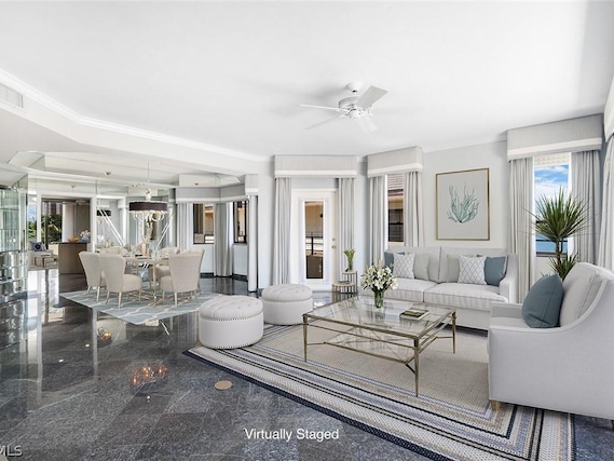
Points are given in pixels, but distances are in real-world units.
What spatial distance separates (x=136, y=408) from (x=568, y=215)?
15.3 ft

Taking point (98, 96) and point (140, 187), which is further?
point (140, 187)

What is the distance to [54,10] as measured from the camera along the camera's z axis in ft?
6.73

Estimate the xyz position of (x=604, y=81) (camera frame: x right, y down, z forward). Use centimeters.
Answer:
(290, -146, 338)

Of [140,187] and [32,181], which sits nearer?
[32,181]

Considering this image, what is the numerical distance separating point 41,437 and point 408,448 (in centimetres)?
219

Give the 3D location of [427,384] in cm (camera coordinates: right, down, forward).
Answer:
(97, 124, 271)

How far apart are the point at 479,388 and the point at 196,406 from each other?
2.16m

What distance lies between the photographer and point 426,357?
3.24 metres

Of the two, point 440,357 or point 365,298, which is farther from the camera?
point 365,298

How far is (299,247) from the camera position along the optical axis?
6.70 meters

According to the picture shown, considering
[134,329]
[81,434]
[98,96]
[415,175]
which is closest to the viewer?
[81,434]

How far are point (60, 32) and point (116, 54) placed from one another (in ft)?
1.27

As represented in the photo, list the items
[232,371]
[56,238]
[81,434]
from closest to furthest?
1. [81,434]
2. [232,371]
3. [56,238]

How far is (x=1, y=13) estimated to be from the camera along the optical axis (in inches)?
81.2

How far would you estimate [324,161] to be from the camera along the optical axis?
20.8 feet

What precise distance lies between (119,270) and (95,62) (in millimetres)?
3327

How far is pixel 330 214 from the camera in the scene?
6.64 metres

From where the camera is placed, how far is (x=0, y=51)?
8.13 feet

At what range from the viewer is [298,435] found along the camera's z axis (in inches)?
79.8

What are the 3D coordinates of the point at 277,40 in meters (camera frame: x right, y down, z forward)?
(-0.22, -1.43, 2.49)

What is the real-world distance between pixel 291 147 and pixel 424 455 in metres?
4.83

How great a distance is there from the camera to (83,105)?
11.8 feet
